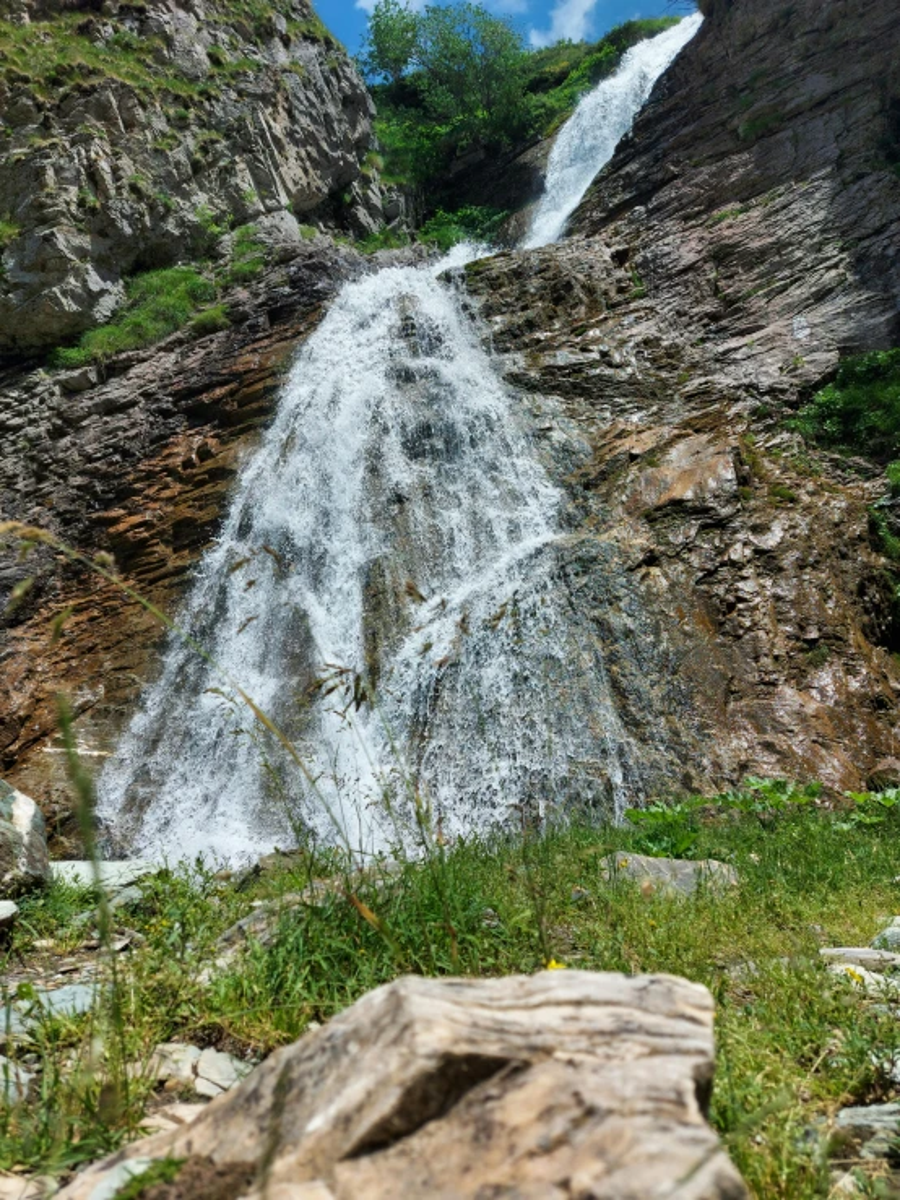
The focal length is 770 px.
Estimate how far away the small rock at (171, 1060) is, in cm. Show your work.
Endpoints: (148, 1062), (197, 1062)
Actual size ≈ 13.9 cm
Apparent size = 197 − 148 = 49 px
Distance = focal length × actual size ÷ apparent size = 770 × 13.9 ÷ 49 = 218.4 cm
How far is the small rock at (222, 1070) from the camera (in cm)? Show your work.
Endpoints: (199, 1056), (249, 1072)
Actual size ≈ 15.0 cm
Apparent size = √((249 − 199)² + (1072 − 1056)²) = 52 px
Distance = focal length × actual size ÷ apparent size = 770 × 15.0 ÷ 52 = 222.1 cm
